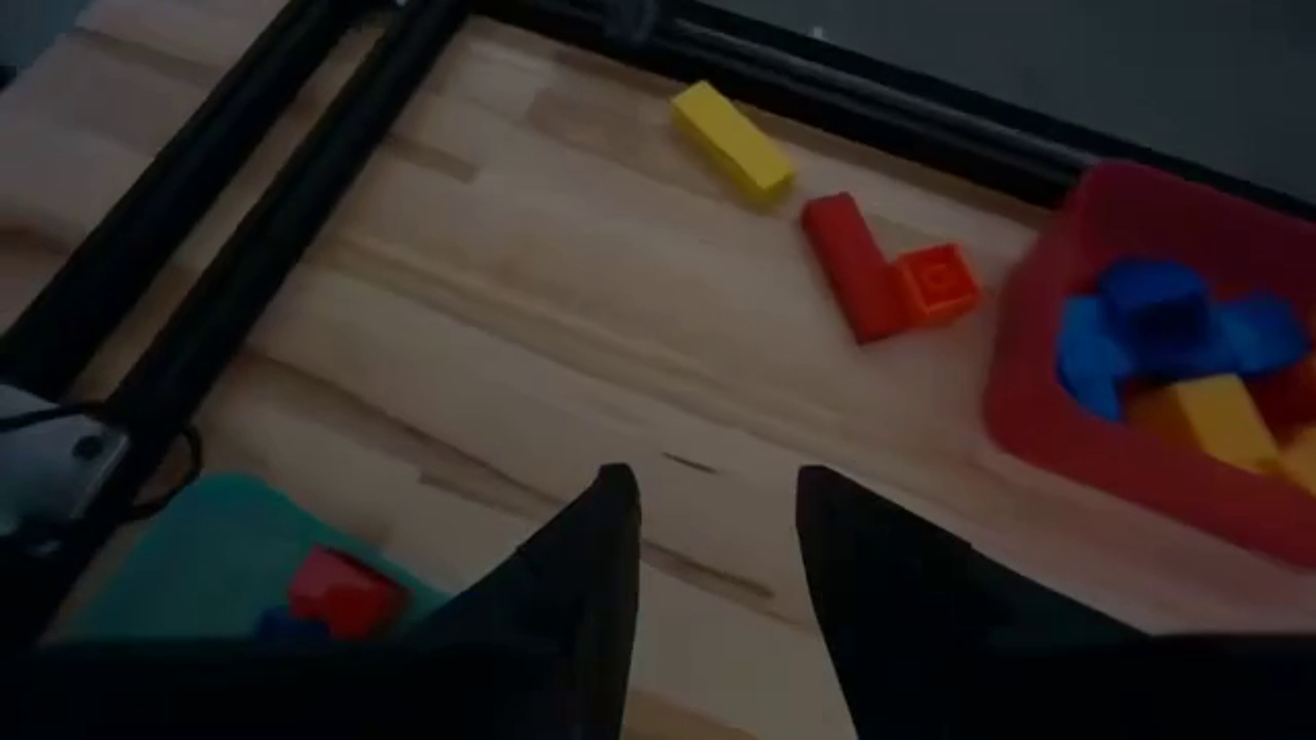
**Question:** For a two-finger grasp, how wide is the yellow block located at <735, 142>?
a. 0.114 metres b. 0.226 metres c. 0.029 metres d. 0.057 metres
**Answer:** c.

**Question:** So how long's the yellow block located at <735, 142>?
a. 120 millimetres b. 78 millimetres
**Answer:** b.

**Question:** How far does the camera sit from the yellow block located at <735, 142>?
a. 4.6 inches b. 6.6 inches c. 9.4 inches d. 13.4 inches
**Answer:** d.

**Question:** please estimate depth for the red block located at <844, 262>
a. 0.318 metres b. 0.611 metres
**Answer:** a.

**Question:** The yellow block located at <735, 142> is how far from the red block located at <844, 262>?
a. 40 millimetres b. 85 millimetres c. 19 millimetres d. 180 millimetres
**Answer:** b.

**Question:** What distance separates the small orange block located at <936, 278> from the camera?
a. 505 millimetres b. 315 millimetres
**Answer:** b.

